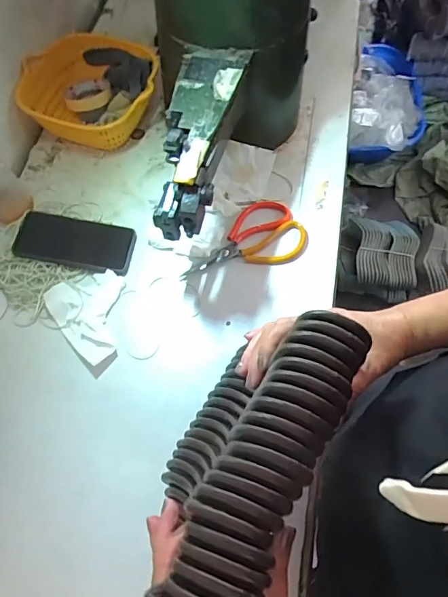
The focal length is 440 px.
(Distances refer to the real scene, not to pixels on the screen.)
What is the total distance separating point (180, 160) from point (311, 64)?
1.418 feet

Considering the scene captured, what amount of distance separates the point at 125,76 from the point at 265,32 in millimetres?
316

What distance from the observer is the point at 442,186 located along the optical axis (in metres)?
1.515

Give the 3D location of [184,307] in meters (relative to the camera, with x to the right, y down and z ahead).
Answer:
(-0.054, 0.013, 0.610)

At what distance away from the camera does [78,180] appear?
0.727 metres

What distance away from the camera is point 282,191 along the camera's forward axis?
69.0 centimetres

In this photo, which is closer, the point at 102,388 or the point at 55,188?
the point at 102,388

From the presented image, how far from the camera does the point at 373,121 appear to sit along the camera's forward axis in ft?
4.739

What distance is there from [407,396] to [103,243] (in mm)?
478

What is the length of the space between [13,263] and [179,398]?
1.014 feet

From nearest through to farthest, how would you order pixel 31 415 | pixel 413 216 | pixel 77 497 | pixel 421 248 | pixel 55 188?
pixel 77 497
pixel 31 415
pixel 55 188
pixel 421 248
pixel 413 216

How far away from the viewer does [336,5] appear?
875mm

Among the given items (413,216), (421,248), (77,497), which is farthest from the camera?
(413,216)

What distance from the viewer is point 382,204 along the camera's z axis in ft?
5.201

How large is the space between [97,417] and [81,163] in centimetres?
43.7

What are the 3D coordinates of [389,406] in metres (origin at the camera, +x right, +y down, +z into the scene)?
(0.123, 0.080, 0.327)

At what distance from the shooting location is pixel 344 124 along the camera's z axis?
2.435ft

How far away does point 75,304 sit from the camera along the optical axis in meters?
0.607

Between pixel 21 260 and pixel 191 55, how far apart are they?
1.196ft

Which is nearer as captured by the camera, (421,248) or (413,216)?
(421,248)

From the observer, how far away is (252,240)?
0.642 meters

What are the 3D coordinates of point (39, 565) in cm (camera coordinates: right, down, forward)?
(-19.7, 28.6, 46.9)

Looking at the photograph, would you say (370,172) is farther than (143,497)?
Yes
